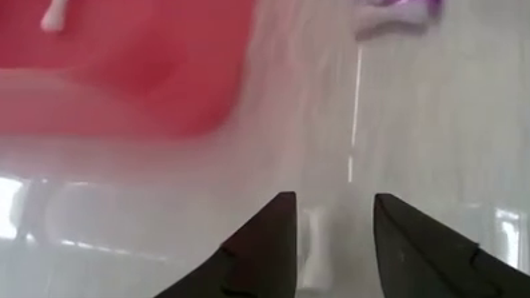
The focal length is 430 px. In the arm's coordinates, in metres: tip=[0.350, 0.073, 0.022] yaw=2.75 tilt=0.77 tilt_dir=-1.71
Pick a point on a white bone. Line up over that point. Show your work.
White bone: pixel (314, 251)
Where the gripper would land: (351, 229)
Error right in the image ~ -0.012 m
Error up in the image ~ -0.006 m
Image right, in the arm's axes = (cos(yaw), sin(yaw)) = (cos(2.75), sin(2.75)) = (-0.924, 0.382)
Image up, in the arm's axes = (-sin(yaw), cos(yaw)) = (-0.382, -0.924)
Move = error right * image right + error up * image up = -0.012 * (-0.924, 0.382) + (-0.006) * (-0.382, -0.924) = (0.013, 0.001) m
Goal = tip + move = (0.350, 0.073) + (0.013, 0.001) = (0.363, 0.074) m
Length of the move = sqrt(0.013**2 + 0.001**2) = 0.013 m
Lined up before the move (within 0.02 m)? 0.013 < 0.02, so yes
